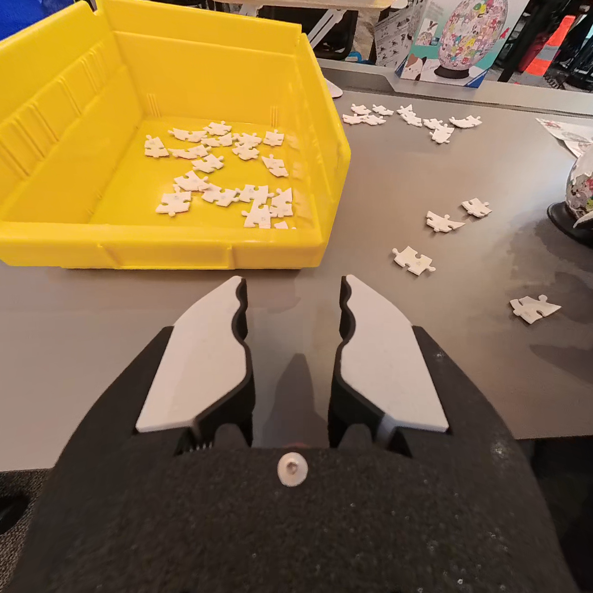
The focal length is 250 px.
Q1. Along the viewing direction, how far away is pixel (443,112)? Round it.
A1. It's about 46 centimeters away.

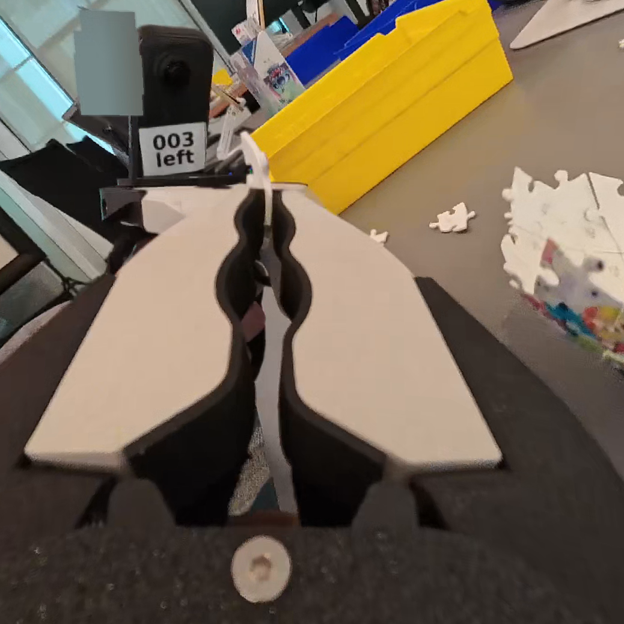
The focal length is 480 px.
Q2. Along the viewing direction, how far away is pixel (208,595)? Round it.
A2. It's about 5 centimeters away.

